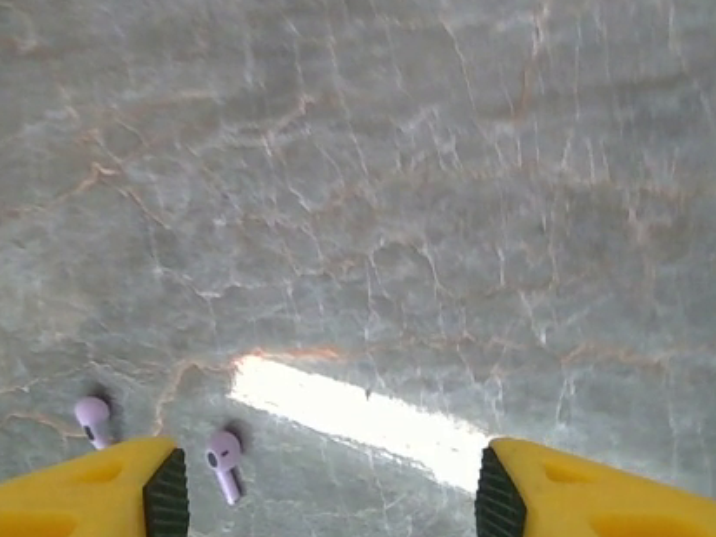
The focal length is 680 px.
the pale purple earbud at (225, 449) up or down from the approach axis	down
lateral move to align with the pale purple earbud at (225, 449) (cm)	left: 4.3
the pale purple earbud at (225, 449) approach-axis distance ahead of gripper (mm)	137
